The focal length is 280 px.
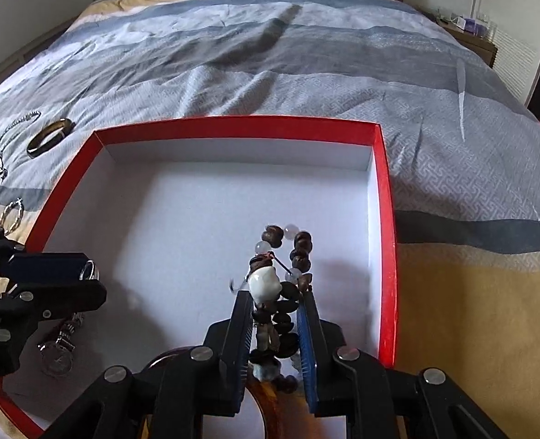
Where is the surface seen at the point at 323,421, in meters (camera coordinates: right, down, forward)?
(0.023, 0.087, 0.098)

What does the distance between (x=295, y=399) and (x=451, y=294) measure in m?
0.09

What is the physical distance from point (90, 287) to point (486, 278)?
214 mm

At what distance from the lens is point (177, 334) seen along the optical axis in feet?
0.42

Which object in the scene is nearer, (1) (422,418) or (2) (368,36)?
(1) (422,418)

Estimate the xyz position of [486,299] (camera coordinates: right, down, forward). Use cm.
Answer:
(11.5, 4.2, 11.4)

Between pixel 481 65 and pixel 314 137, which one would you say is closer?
pixel 314 137

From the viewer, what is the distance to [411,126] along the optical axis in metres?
0.20

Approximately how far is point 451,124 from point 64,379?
0.35m

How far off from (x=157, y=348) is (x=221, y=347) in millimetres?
64

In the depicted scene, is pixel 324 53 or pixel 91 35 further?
pixel 91 35

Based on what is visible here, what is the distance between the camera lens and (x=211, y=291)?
0.461 ft

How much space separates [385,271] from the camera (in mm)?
106

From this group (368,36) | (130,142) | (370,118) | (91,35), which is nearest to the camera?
(130,142)

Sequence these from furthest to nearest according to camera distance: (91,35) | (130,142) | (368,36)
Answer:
1. (91,35)
2. (368,36)
3. (130,142)

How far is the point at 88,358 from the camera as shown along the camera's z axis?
0.401 feet

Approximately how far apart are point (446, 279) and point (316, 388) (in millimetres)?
100

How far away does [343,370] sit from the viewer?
2.82 inches

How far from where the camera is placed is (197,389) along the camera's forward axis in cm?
6.4

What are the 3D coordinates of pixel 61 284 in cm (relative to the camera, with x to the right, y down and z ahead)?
(-10.3, 3.1, 10.9)

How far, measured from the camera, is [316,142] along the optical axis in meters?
0.16

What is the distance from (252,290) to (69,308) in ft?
0.31

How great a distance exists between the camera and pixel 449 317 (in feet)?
0.37
